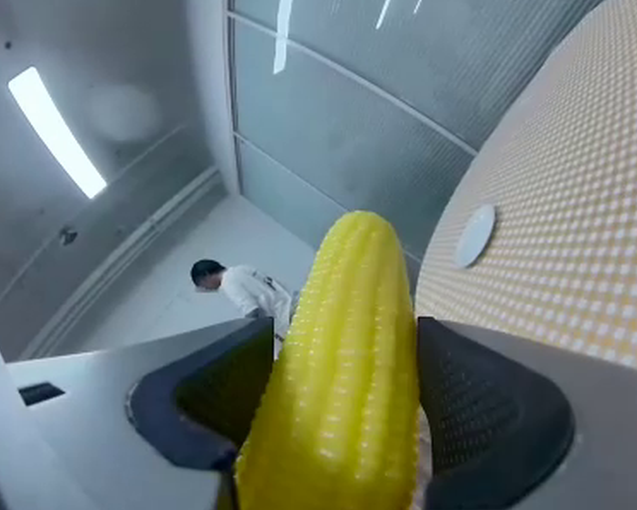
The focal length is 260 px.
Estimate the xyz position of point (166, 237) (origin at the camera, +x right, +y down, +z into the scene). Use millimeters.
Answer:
(-1908, -163, 3090)

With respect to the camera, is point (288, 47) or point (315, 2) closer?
point (315, 2)

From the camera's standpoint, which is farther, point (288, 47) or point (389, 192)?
point (389, 192)

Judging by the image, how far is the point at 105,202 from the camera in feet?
8.25

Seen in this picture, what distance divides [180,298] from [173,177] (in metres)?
1.53

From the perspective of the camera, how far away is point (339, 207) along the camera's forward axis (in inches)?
84.55

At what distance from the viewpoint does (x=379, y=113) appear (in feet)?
3.98

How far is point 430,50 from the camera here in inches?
31.50

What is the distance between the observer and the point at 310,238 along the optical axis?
300.5cm

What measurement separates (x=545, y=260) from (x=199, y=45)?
2.35 metres

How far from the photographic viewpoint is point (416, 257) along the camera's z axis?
2.07 metres

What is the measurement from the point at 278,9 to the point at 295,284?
267.0 centimetres

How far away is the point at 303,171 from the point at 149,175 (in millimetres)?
2065

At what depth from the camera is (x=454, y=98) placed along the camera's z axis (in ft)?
3.00

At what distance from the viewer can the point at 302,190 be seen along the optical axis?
2.30 metres

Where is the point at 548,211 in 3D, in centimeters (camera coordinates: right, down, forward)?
(36.0, -5.1, 31.6)

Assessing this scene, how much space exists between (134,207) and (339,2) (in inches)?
126.58

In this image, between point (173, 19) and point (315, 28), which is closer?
point (315, 28)

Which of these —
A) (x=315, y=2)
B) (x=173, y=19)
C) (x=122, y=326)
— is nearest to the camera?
(x=315, y=2)

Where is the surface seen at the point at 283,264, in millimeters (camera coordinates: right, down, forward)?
(-417, 117, 3141)

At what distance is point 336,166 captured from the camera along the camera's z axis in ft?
5.78

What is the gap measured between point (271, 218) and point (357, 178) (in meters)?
1.75

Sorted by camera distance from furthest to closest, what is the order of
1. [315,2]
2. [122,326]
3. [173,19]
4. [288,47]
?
[122,326] > [173,19] > [288,47] > [315,2]
